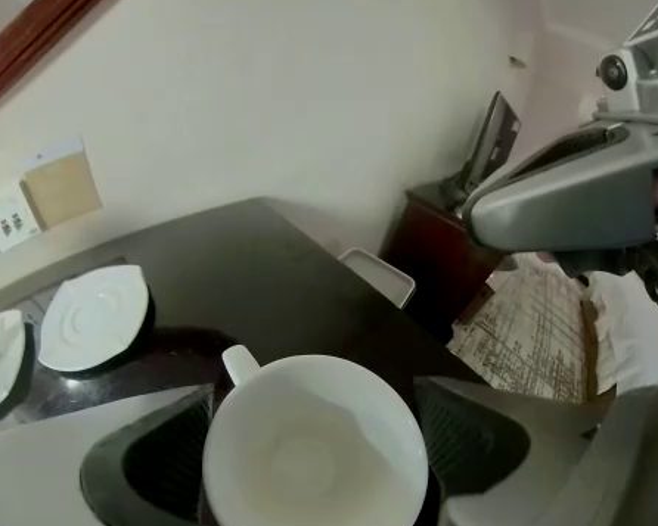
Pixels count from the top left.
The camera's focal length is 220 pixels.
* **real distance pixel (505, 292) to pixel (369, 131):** 185.6 centimetres
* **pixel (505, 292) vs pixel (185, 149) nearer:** pixel (185, 149)
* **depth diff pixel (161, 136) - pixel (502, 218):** 19.1 centimetres
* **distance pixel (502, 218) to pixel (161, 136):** 41.6 centimetres
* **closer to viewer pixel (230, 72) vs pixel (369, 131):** pixel (230, 72)
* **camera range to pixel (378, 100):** 53.0 centimetres
